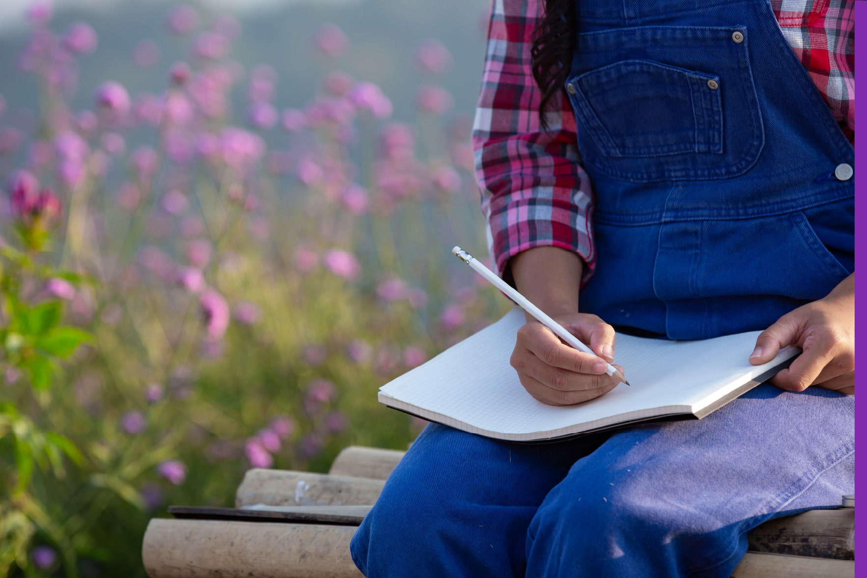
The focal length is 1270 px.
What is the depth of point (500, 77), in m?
1.165
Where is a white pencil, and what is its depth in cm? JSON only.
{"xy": [531, 309], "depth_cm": 96.1}
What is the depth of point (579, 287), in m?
1.110
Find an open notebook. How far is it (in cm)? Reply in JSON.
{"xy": [524, 418], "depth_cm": 96.4}
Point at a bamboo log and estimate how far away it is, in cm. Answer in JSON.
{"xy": [304, 488], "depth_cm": 126.8}
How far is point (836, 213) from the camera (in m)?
0.990
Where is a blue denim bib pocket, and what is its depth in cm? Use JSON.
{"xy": [665, 102], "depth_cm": 104.3}
